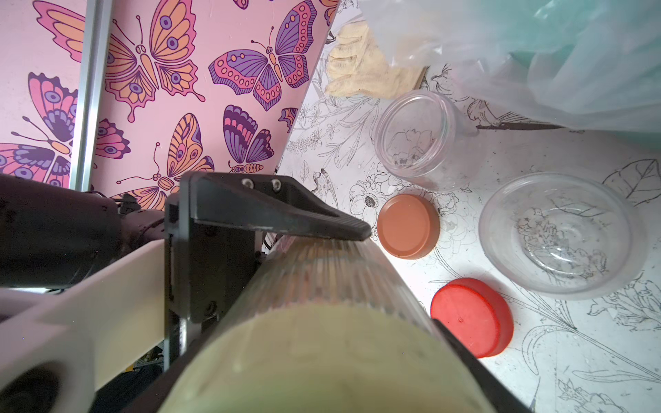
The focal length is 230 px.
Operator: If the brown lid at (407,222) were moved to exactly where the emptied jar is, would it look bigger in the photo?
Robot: yes
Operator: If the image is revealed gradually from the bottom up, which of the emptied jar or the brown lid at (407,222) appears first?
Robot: the brown lid
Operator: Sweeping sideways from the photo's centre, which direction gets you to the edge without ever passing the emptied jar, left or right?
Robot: left
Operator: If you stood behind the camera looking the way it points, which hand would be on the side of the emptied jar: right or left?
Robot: right
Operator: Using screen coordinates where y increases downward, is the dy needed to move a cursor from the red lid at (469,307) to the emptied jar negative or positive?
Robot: negative
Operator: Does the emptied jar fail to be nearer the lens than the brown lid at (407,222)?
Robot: no
